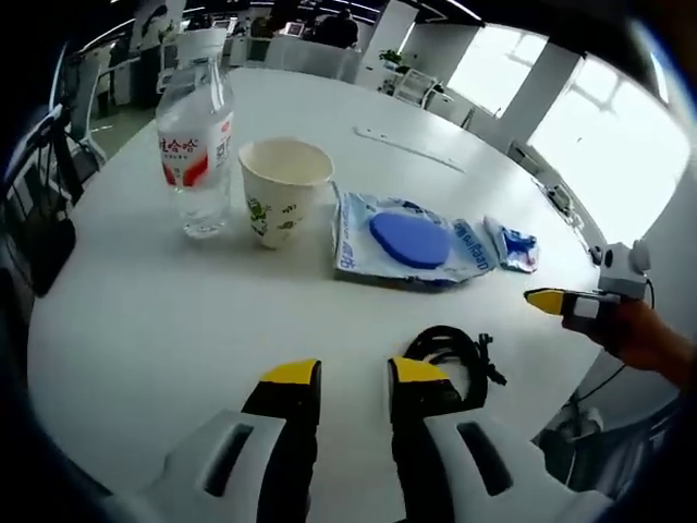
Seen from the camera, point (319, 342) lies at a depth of 16.8 centimetres.
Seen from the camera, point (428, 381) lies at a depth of 7.9 centimetres.
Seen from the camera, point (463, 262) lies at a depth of 26.8 centimetres.
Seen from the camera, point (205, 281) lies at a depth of 16.1 centimetres.
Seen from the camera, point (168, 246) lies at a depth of 16.2 centimetres.
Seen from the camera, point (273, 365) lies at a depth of 14.6 centimetres.
